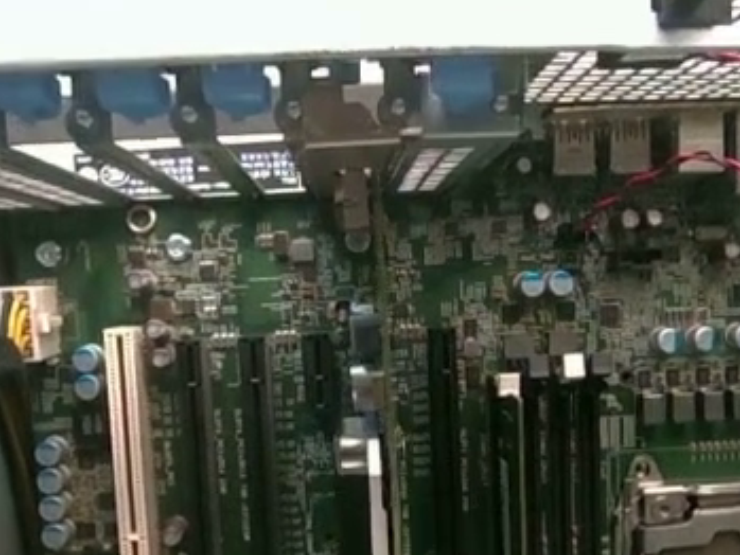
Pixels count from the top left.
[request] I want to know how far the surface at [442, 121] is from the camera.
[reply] 16.9 cm
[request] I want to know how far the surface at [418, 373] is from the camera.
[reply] 27.4 cm
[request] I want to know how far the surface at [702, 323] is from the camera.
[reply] 27.7 cm
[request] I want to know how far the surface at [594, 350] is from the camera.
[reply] 27.6 cm
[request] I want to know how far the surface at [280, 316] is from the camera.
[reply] 27.5 cm
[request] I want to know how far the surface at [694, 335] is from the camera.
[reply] 27.1 cm
